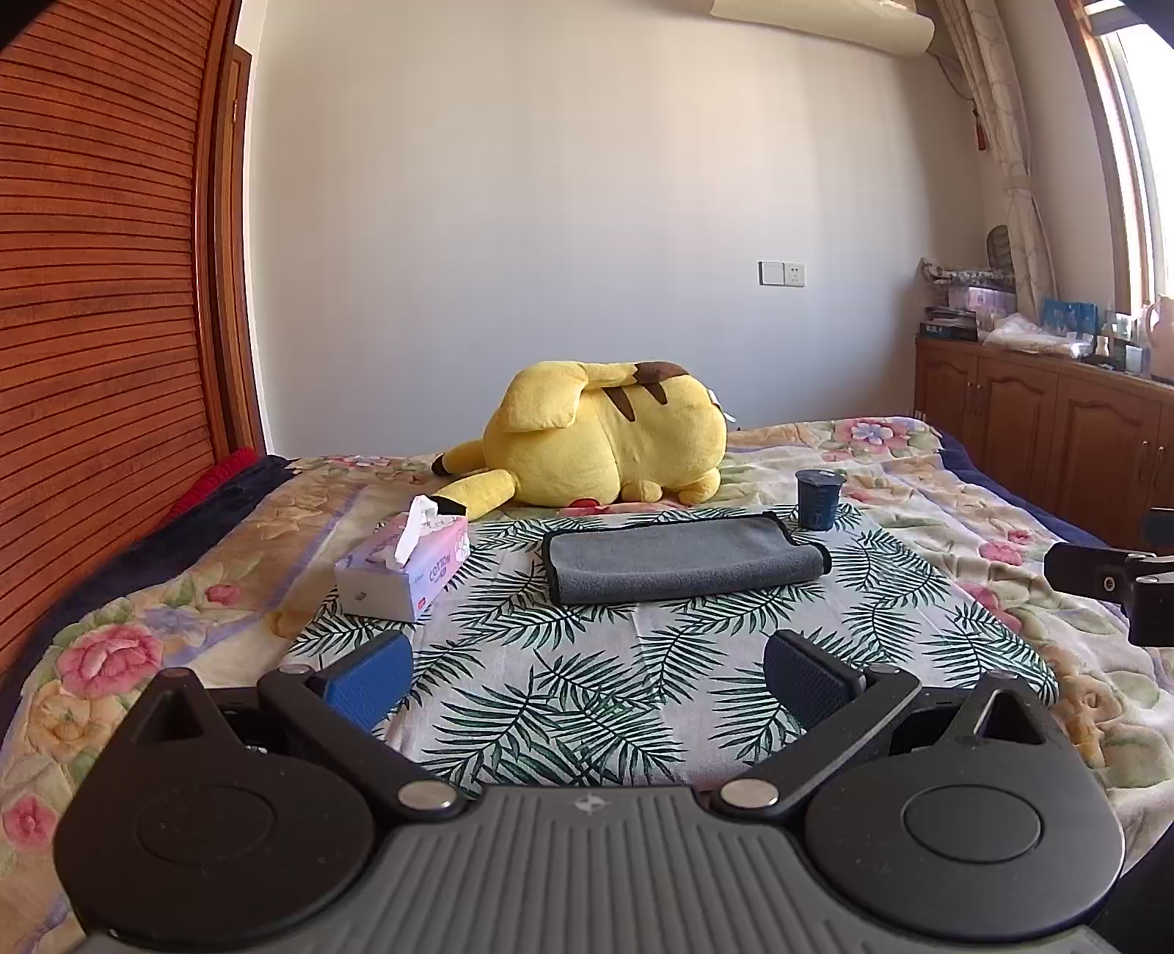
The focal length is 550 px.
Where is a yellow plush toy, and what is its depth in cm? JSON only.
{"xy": [572, 432], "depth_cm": 78.5}
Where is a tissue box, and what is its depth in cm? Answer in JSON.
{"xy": [401, 594], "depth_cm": 47.3}
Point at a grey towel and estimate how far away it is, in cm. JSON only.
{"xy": [727, 555], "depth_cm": 57.4}
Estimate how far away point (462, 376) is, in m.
1.74
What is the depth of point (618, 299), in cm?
168.0
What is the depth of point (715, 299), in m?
1.69
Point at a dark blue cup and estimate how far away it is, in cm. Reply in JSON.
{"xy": [817, 485], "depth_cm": 63.2}
